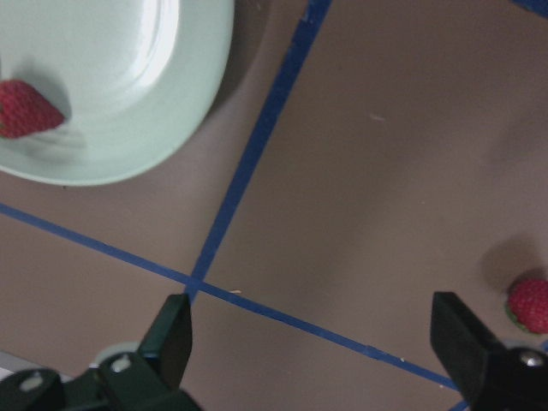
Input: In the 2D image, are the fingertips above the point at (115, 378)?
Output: yes
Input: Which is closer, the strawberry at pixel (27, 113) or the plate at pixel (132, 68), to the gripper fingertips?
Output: plate
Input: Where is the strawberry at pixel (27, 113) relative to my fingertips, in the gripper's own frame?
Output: left: 13.9 cm, up: 7.4 cm, forward: 5.3 cm
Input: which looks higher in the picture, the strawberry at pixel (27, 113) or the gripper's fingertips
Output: the strawberry at pixel (27, 113)
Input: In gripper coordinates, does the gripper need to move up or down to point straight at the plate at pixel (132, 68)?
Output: up
